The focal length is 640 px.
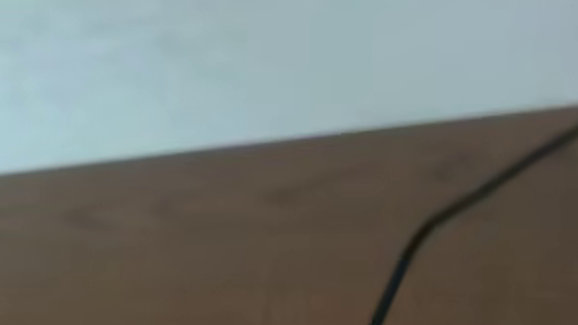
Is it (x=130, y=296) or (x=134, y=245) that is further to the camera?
(x=134, y=245)

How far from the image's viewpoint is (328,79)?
0.61 m

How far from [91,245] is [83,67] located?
19.8 centimetres

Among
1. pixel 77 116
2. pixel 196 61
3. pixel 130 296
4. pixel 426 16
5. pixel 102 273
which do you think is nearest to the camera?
pixel 130 296

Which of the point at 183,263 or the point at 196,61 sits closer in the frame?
the point at 183,263

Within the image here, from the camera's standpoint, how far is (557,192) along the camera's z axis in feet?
1.58

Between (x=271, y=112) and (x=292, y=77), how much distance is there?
0.04 meters

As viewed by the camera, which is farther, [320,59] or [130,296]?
[320,59]

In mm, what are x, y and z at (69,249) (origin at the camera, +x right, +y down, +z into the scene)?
(-192, 76, 539)

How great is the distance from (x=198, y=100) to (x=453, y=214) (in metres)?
0.28

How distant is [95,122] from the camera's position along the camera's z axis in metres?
0.66

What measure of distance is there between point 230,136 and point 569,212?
1.076ft

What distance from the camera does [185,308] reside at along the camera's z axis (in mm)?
439

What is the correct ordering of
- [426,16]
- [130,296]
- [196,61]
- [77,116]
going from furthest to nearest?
[77,116]
[196,61]
[426,16]
[130,296]

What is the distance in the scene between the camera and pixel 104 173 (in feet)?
2.15

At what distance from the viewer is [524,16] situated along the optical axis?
564 millimetres

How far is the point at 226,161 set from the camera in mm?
627

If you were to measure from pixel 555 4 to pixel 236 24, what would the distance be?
0.27 metres

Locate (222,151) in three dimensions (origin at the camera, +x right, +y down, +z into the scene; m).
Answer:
(-0.069, -0.010, 0.650)

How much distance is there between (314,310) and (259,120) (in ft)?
0.89

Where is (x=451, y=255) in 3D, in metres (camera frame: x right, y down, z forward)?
(0.110, 0.064, 0.438)

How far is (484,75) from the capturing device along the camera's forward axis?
0.59 meters

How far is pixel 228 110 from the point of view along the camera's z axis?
639mm
